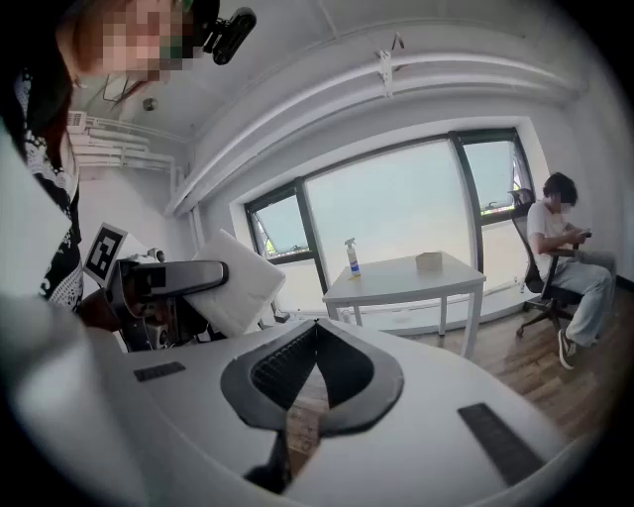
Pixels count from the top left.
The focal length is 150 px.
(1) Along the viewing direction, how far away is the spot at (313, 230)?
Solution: 1.63 m
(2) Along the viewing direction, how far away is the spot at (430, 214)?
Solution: 1.24 m
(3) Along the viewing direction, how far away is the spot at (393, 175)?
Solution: 1.31 m
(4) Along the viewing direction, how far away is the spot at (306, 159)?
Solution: 1.24 m
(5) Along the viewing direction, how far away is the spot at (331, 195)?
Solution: 1.58 m
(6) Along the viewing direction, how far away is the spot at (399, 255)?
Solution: 1.41 m
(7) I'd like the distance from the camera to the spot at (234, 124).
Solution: 1.22 m
